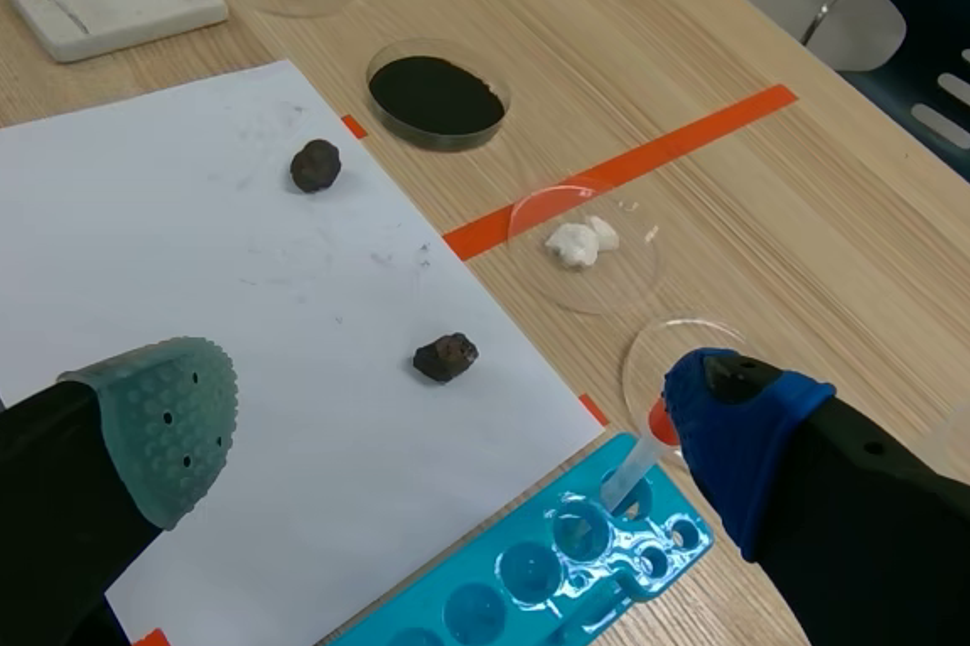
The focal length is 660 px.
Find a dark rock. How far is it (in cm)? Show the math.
Position in the image: (449, 356)
Opposite edges: (421, 371), (475, 344)
Size in the image = sqrt((475 - 421)^2 + (371 - 344)^2) = 60 px
Actual size ≈ 2.9 cm
Distance = focal length * actual size / size in the image = 660 * 2.9 / 60 = 31.9 cm
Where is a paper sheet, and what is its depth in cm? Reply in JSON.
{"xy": [130, 223], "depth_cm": 32.6}
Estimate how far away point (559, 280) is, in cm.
36.9
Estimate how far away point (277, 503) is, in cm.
27.6
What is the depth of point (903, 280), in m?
0.436
